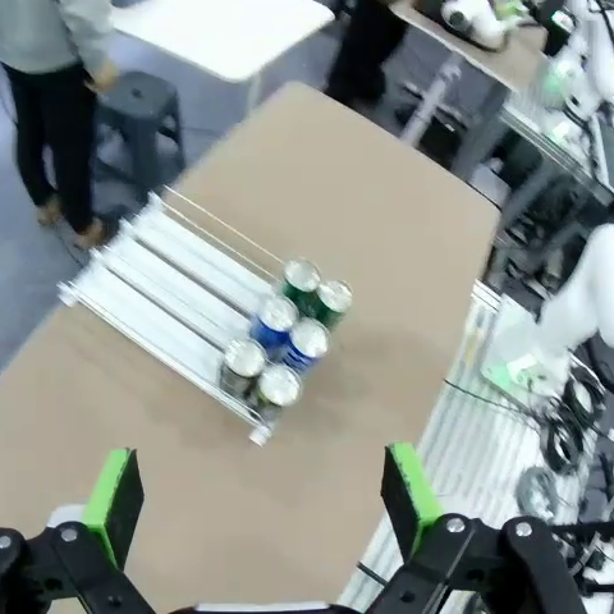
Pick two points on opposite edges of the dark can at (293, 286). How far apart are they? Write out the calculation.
True size ≈ 4.9 cm
Opposite edges: (281, 284), (316, 290)
Size in the image = sqrt((316 - 281)^2 + (290 - 284)^2) = 36 px
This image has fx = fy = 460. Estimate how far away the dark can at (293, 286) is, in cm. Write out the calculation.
Depth = focal length * true size / size in the image = 460 * 4.9 / 36 = 62.6 cm
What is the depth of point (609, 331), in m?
0.676
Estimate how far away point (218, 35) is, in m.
1.073
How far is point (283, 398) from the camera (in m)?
0.568
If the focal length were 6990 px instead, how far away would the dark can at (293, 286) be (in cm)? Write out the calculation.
Depth = focal length * true size / size in the image = 6990 * 4.9 / 36 = 951.4 cm
